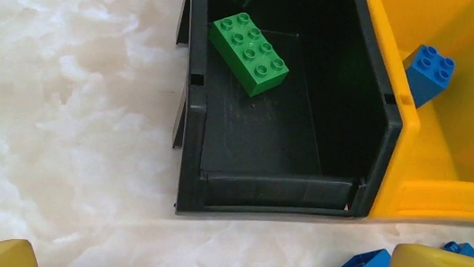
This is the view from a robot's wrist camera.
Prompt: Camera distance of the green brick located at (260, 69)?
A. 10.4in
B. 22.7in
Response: A. 10.4in

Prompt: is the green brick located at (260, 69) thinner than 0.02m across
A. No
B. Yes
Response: A. No

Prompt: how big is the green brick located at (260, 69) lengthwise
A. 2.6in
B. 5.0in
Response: A. 2.6in

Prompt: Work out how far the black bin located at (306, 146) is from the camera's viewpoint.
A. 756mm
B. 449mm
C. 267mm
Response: C. 267mm

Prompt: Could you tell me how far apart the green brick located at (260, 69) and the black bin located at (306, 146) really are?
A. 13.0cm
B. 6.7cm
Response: B. 6.7cm

